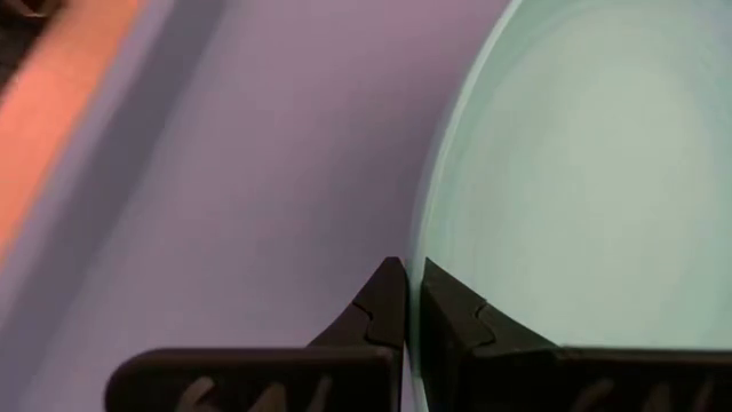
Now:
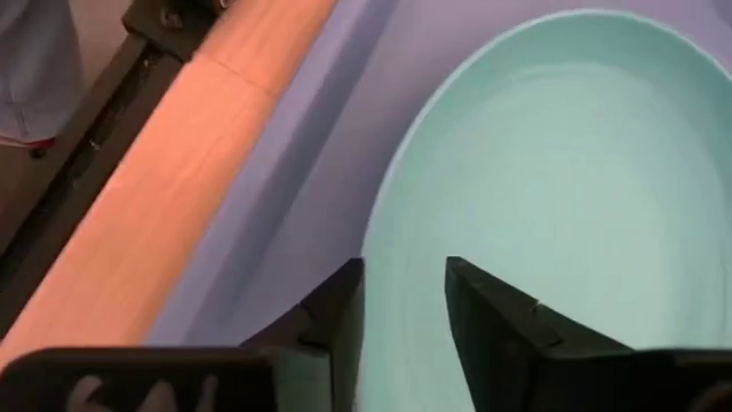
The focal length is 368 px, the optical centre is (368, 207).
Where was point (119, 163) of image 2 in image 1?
out of view
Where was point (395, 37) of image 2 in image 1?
[232, 34]
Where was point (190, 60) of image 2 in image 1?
[20, 71]
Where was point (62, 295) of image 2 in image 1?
out of view
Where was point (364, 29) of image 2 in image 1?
[183, 31]
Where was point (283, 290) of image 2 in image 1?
[131, 276]
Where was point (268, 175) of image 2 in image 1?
[84, 174]
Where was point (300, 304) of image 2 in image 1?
on the gripper
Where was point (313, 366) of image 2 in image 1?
on the gripper
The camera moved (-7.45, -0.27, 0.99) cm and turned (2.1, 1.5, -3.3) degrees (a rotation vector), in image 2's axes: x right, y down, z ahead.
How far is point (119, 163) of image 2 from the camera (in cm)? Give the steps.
Same point in image 1: out of view, so can't triangulate
Depth ~ 12.6 cm
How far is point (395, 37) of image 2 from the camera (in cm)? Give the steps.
Same point in image 1: (232, 34)
Lens distortion: small
Without the rotation = (232, 34) rotated by (-2.1, -1.5, 3.3) degrees = (233, 41)
Shift in x = 233 - 395 = -162 px
Pixels from centre = 233 - 368 = -135 px
Depth = (focal length * move right - pixels from centre * move ahead) / shift = (368 * (-7.45) - (-135) * 0.99) / (-162) = (-2741.6 - (-133.65)) / (-162) = -2607.95 / (-162) = 16.1 cm
